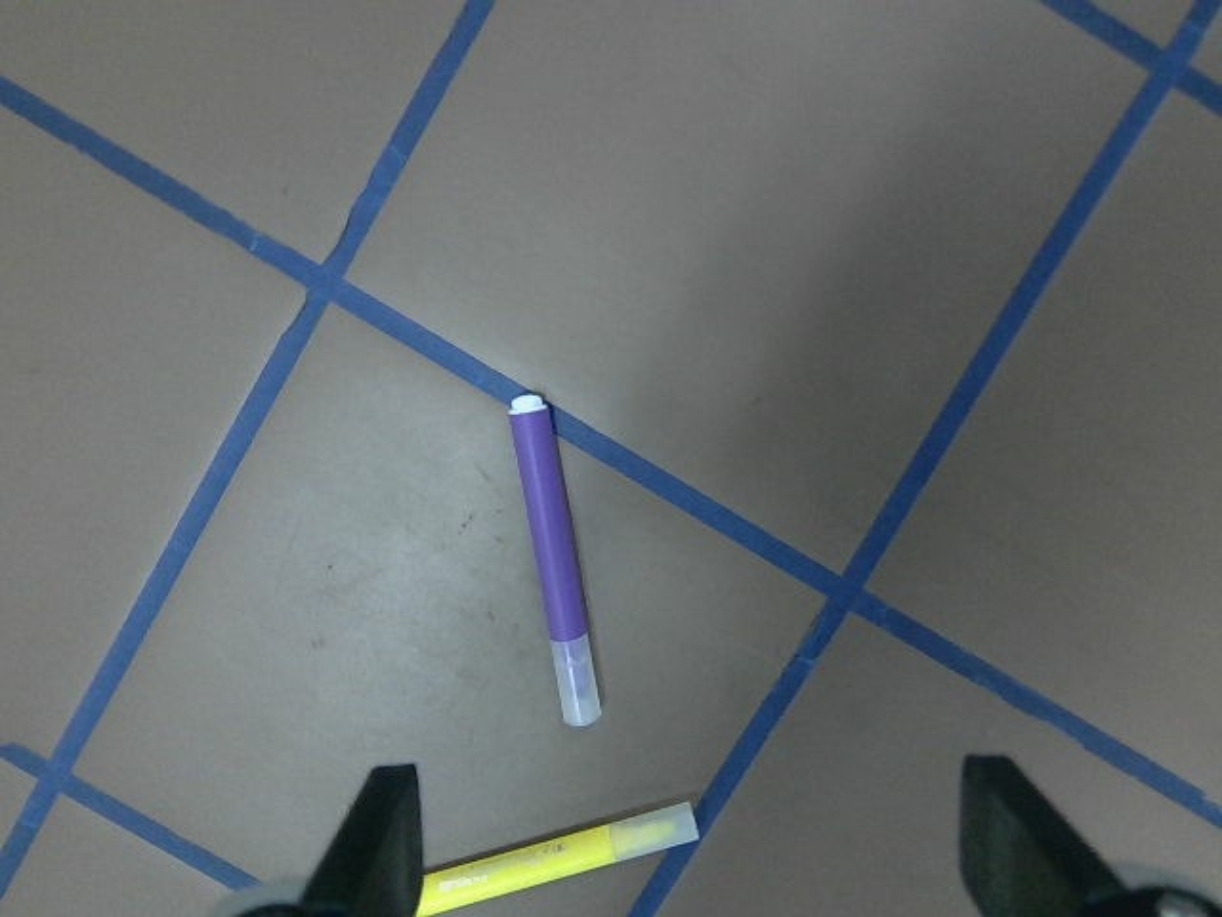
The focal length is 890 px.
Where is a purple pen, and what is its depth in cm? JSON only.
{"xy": [537, 447], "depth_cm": 34.4}
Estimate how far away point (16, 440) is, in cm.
35.5
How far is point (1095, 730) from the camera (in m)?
0.368
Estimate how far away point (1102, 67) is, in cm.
34.0
